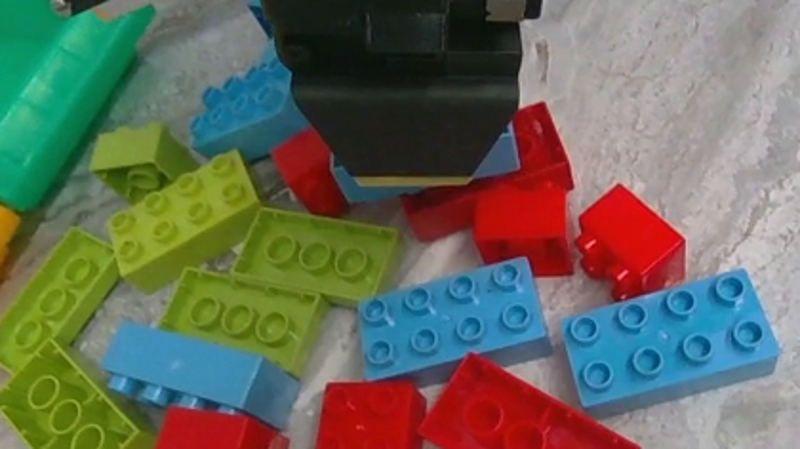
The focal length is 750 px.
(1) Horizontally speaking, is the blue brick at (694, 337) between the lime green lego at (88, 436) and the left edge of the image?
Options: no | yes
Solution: no
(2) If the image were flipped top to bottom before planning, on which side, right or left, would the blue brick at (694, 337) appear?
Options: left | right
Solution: right
